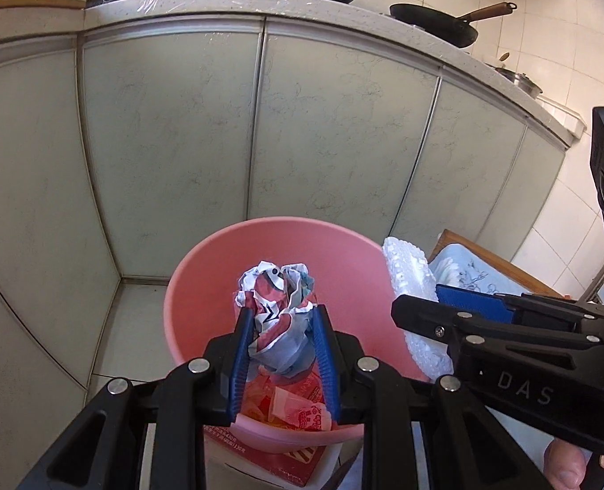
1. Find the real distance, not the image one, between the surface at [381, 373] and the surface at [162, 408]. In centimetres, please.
I'd say 6 centimetres.
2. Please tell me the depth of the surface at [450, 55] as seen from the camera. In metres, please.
Depth: 0.43 metres.
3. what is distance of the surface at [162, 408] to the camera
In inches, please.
It's about 2 inches away.
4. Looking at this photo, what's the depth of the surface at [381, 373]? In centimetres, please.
Its depth is about 7 centimetres.
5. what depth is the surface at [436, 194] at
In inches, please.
It's roughly 27 inches from the lens.
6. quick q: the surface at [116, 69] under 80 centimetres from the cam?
Yes
